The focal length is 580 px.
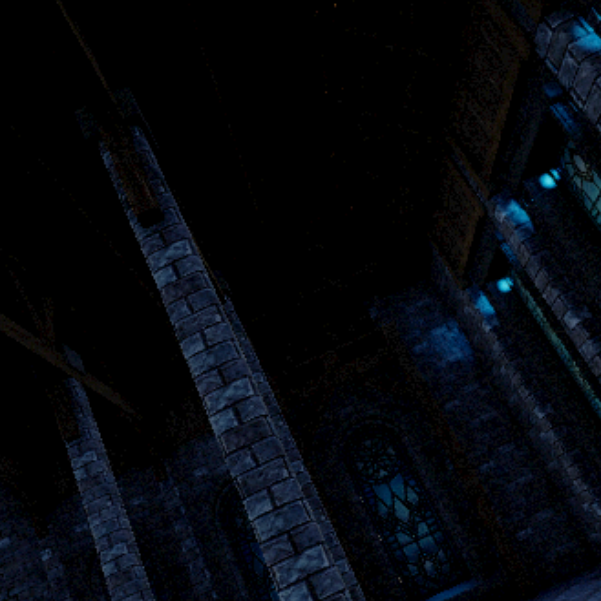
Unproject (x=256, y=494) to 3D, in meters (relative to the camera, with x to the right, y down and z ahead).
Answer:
(-0.38, 1.68, 4.78)

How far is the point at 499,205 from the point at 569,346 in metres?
2.38

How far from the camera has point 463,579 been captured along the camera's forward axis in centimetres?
1131

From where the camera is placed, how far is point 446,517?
452 inches

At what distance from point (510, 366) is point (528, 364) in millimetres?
323

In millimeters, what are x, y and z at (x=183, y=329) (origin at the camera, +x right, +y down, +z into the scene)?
(-1118, 326, 5572)

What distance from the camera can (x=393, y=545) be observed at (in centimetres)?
1178

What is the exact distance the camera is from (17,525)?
1261 centimetres

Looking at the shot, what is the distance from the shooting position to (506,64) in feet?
25.1

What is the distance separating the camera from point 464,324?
42.5 feet

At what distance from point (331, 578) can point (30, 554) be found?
10.7 metres

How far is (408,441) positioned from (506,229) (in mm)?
5183

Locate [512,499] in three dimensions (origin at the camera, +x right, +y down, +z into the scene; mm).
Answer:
(4347, 4150, 11551)

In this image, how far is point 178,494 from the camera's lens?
40.7 ft

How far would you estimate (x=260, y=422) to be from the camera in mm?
5065

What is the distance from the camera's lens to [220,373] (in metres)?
5.32
